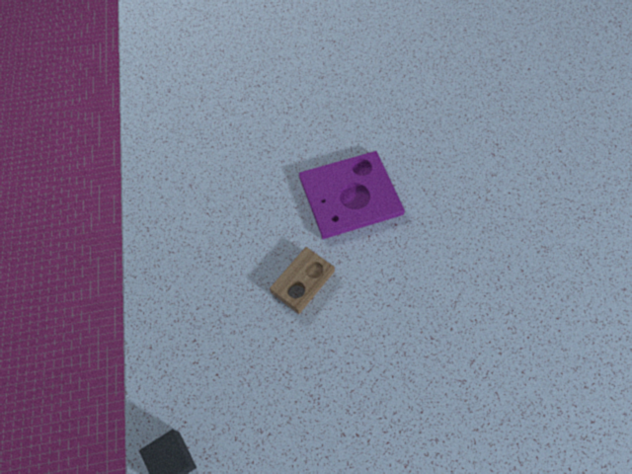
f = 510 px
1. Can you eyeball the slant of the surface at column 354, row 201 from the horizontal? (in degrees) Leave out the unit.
0
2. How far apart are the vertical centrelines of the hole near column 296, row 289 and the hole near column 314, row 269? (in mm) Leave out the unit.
31
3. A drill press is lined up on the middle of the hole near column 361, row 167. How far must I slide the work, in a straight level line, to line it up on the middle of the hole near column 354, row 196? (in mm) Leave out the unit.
43
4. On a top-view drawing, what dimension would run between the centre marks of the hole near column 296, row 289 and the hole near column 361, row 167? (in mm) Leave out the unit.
179
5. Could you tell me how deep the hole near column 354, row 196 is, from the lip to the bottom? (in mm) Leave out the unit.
9
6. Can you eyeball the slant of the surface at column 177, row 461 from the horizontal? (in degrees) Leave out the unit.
0
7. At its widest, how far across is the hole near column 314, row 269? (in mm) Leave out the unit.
21
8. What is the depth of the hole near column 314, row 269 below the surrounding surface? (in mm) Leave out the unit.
5
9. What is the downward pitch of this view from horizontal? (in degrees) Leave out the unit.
63
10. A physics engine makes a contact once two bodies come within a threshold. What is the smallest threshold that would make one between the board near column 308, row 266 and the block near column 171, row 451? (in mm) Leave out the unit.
166
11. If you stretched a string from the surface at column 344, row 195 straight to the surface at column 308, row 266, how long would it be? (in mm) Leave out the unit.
106
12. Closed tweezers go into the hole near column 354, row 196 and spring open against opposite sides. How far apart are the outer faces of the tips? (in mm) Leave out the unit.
37
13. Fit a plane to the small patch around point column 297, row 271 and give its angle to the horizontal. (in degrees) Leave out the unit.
0
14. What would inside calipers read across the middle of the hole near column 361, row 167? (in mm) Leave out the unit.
25
